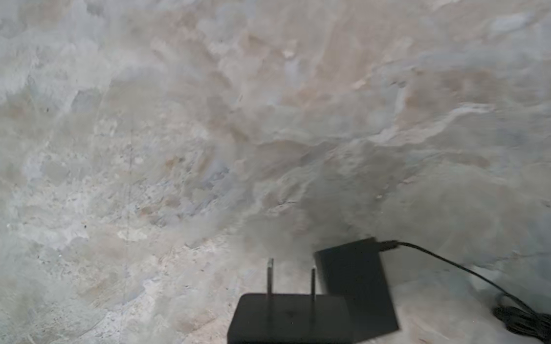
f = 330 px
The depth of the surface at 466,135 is 0.225 m.
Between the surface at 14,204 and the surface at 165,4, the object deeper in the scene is the surface at 165,4.
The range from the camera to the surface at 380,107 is 0.230 m.
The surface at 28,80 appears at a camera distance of 0.231 m.
